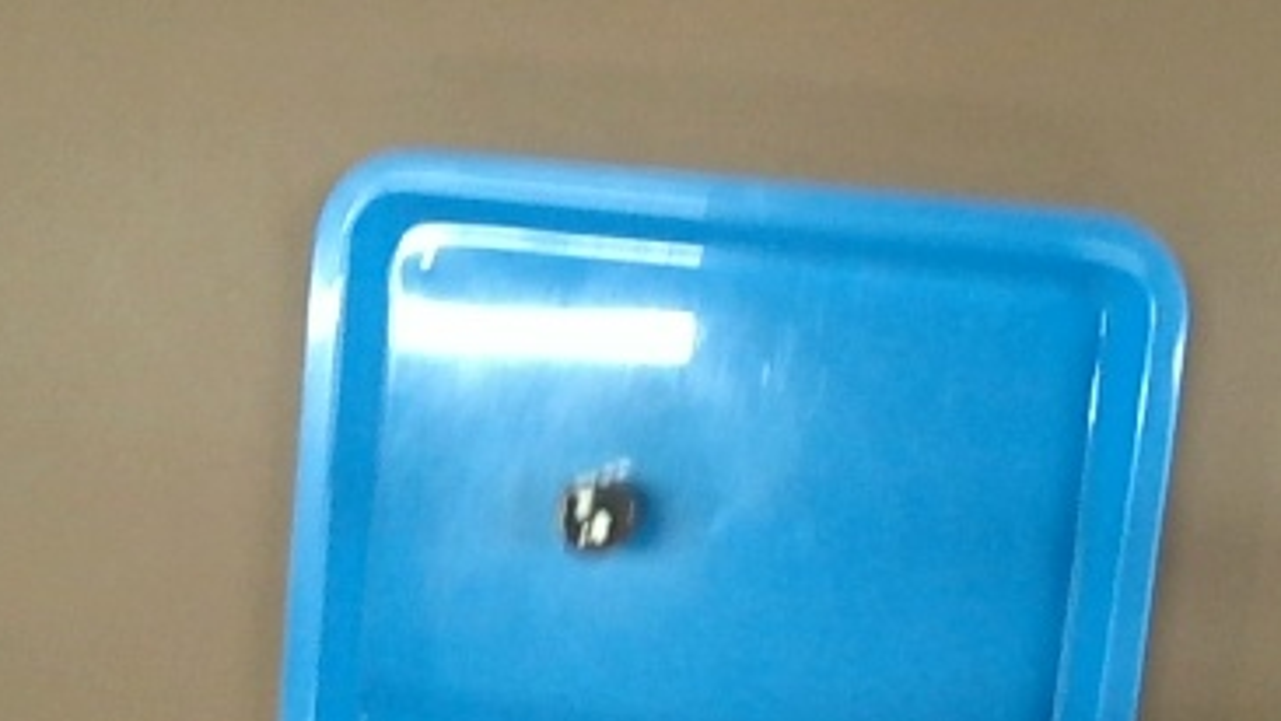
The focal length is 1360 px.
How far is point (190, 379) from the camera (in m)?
0.556
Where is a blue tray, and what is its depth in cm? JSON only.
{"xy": [729, 505], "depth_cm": 54.7}
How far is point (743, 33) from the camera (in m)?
0.531
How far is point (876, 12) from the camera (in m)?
0.527
